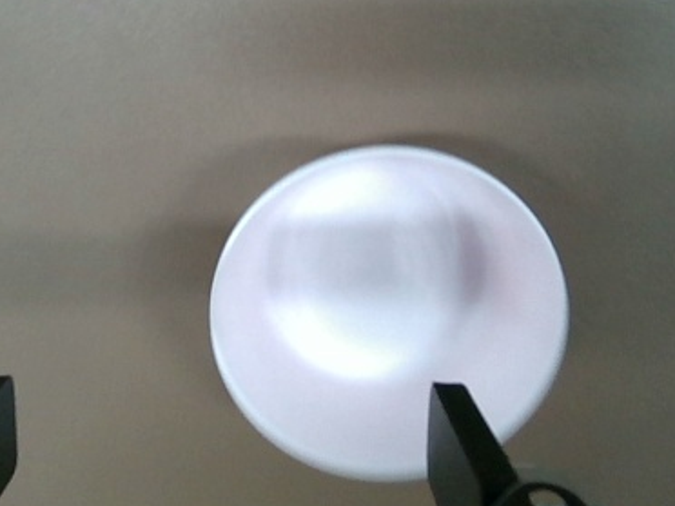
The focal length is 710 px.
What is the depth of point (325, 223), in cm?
27.1
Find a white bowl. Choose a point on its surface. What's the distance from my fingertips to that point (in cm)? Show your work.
Where the fingertips would meet: at (222, 422), depth: about 16.4 cm
White bowl: at (389, 271), depth: about 27.4 cm
Forward = object depth - fingertip depth = 27.4 - 16.4 = 11.0 cm
Right of the fingertips: about 5.8 cm
Down from the fingertips: about -1.8 cm
Total distance = sqrt(forward^2 + right^2 + down^2) = sqrt(11.0^2 + 5.8^2 + (-1.8)^2) = 12.6 cm
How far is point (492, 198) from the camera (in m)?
0.250
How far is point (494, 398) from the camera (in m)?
0.249
